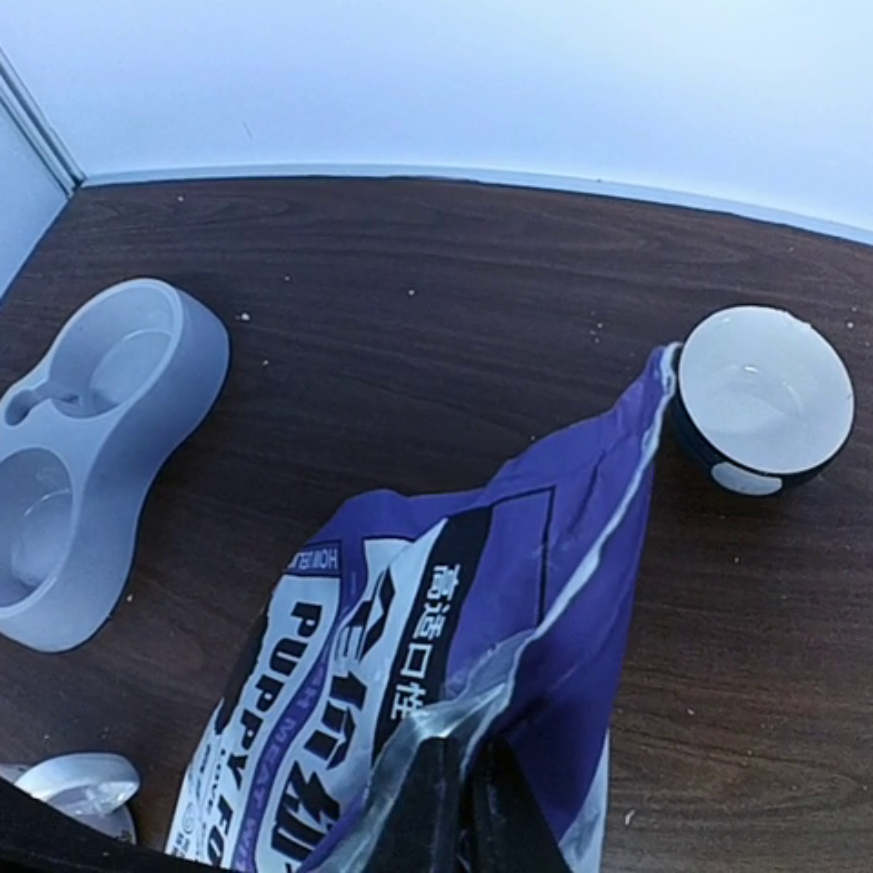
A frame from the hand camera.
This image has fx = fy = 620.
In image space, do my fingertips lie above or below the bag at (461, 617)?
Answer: below
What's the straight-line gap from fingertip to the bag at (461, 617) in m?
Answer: 0.031
